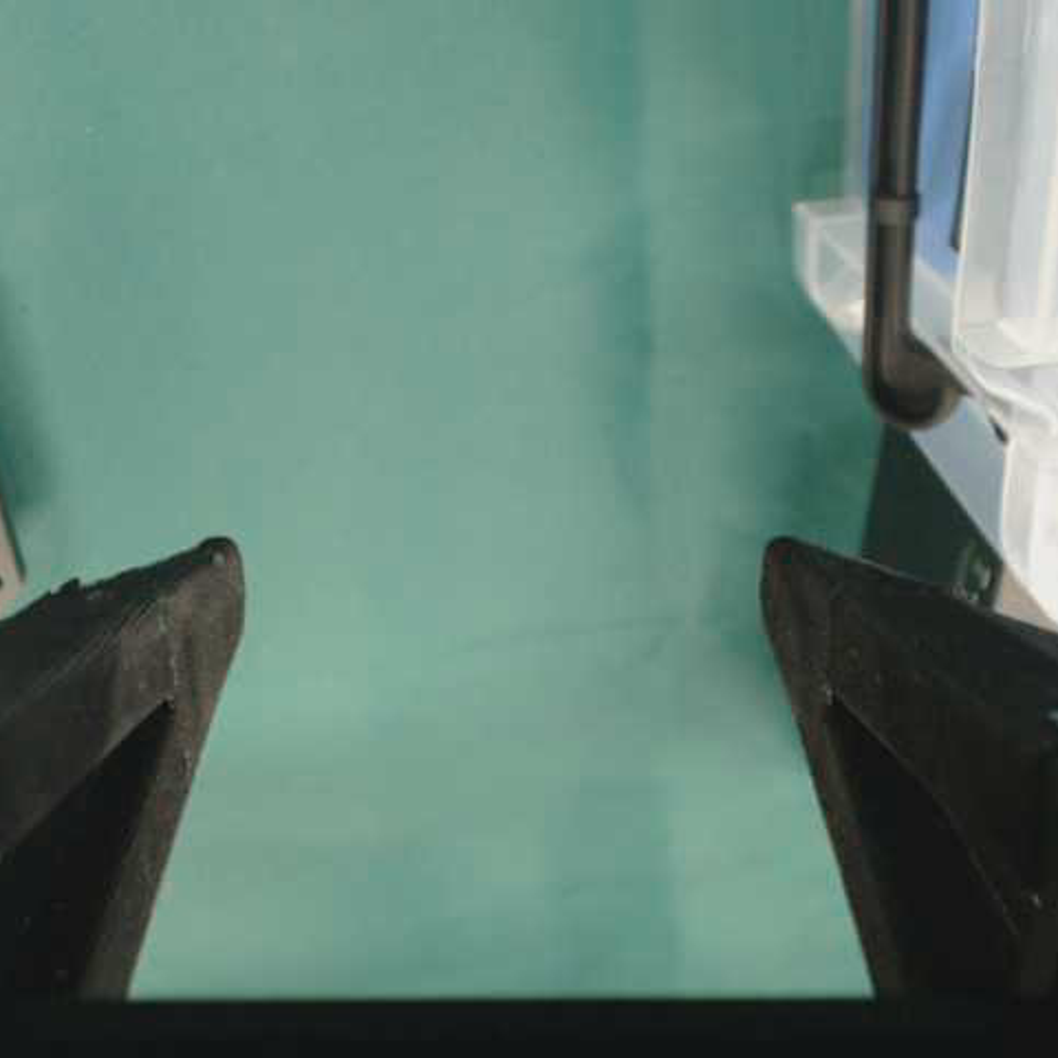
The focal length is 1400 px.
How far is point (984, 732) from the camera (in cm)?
11.0
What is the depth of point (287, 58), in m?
0.35
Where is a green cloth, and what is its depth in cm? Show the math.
Position in the image: (463, 439)
Edge pixels: (9, 498), (867, 498)
Apparent size = 867 - 9 = 858 px
Physical size ≈ 25.3 cm
Distance = focal length · physical size / apparent size = 1400 · 25.3 / 858 = 41.3 cm
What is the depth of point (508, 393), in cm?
39.8
